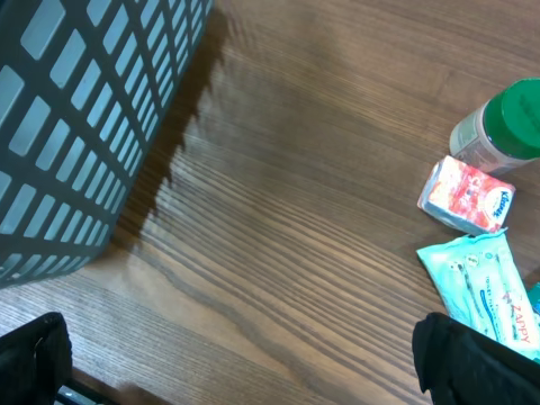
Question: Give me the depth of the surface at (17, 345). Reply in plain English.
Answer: About 7.2cm.

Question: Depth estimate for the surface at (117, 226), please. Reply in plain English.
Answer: Maybe 35.7cm.

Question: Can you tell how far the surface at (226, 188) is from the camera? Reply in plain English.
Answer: 37.4cm.

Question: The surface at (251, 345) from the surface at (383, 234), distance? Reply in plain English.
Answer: roughly 16.8cm

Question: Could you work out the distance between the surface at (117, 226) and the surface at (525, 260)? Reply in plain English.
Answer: It's about 40.8cm.

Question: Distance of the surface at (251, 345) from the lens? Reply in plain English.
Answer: I'd estimate 33.9cm.

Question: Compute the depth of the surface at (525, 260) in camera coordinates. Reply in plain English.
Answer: 37.5cm from the camera.

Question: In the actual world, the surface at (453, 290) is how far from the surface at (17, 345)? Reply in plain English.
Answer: approx 35.1cm

